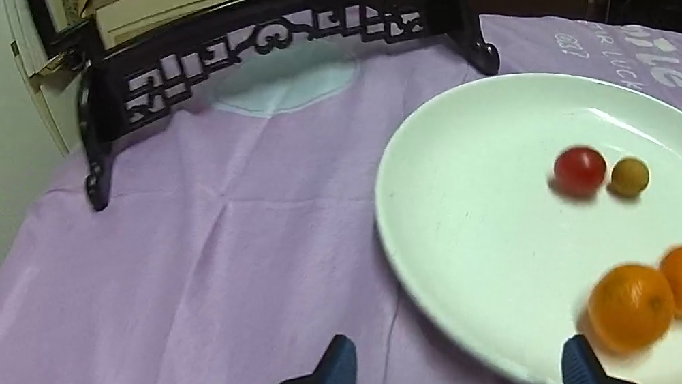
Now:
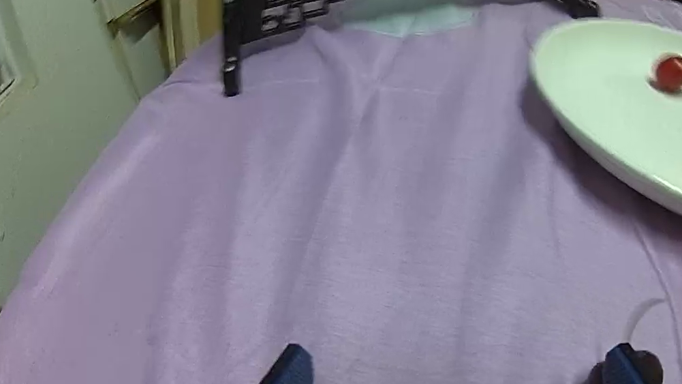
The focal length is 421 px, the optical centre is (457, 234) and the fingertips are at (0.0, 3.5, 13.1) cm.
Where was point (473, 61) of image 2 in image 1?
[336, 151]
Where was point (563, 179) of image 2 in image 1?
[403, 344]
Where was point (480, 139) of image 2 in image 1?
[324, 279]
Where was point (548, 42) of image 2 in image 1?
[403, 136]
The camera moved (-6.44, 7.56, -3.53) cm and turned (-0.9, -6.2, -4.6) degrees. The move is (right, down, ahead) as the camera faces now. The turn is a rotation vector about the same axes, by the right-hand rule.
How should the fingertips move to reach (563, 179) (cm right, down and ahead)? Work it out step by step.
Match in image 1: (403, 344)
Lens distortion: small
Corrected for the turn = (403, 344) rotated by (0.9, 6.2, 4.6) degrees = (441, 333)
Shift in y = 333 − 179 = 154 px
Pixels from centre = 333 − 234 = 99 px
Depth = (focal length × move down − pixels from centre × move ahead) / shift = (421 × 7.56 − 99 × (-3.53)) / 154 = (3182.76 − (-349.47)) / 154 = 3532.23 / 154 = 22.9 cm
Right of the camera = (x − centre x) × depth / focal length = (563 − 457) × 22.9 / 421 = 5.8 cm
Down from the camera = (y − centre y) × depth / focal length = (179 − 234) × 22.9 / 421 = -3.0 cm
Offset = (right, down, depth) − fingertips = (5.8, -3.0, 22.9) − (0.0, 3.5, 13.1) = (5.8, -6.5, 9.8) cm
Between the fingers? no
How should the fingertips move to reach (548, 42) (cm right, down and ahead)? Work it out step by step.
Match in image 1: (403, 136)
Lens distortion: too large to triangulate
Estimated depth ≈ 27.8 cm
Right of the camera ≈ 6.6 cm
Down from the camera ≈ -13.9 cm
Offset = (right, down, depth) − fingertips = (6.6, -13.9, 27.8) − (0.0, 3.5, 13.1) = (6.6, -17.4, 14.7) cm
Between the fingers? no
